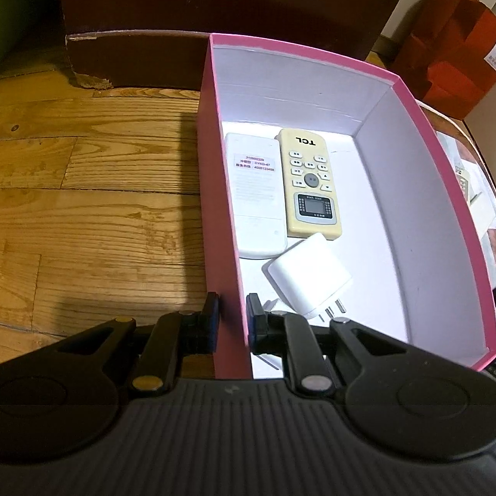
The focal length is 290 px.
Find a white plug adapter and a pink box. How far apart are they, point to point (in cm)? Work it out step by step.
White plug adapter: at (307, 280), depth ≈ 21.3 cm
Pink box: at (450, 211), depth ≈ 19.5 cm
Difference across the image ≈ 14.3 cm
Depth difference = 21.3 - 19.5 = 1.8 cm
Straight-line distance = √(difference across the image² + depth difference²) = √(14.3² + 1.8²) = 14.4 cm
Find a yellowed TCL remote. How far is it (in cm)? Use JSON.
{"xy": [311, 184], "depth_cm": 26.3}
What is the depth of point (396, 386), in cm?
5.3
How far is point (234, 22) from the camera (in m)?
0.237
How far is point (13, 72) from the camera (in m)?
0.294
